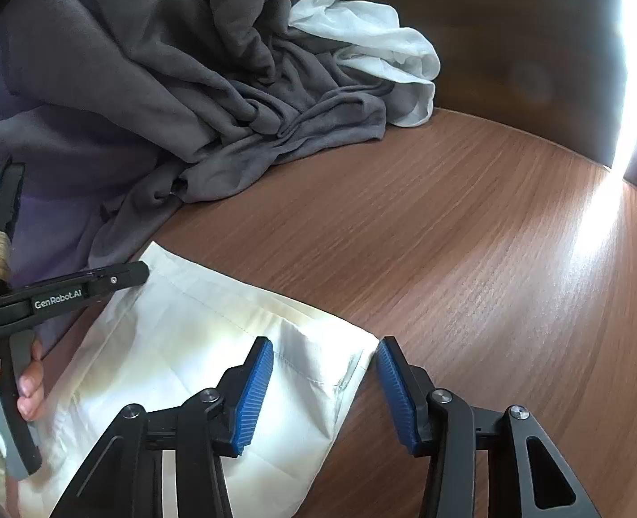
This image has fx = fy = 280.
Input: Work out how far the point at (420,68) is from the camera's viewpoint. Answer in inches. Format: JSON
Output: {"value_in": 8.8}
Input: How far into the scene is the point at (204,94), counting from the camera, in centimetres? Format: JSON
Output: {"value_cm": 20.2}
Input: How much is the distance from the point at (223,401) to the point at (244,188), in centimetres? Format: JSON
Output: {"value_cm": 22.6}
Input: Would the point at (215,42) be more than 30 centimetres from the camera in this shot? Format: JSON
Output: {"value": false}
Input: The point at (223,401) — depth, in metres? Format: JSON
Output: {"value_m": 0.075}
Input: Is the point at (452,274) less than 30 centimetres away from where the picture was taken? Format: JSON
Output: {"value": true}
